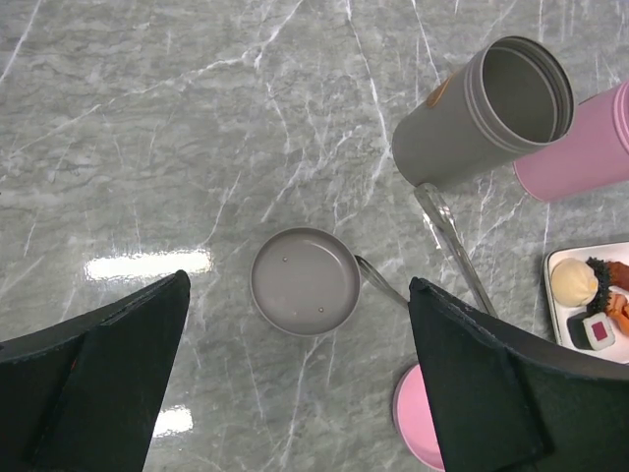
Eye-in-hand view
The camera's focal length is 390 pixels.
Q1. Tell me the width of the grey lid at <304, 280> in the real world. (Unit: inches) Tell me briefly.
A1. Width-wise, the grey lid at <304, 280> comes in at 4.6 inches.

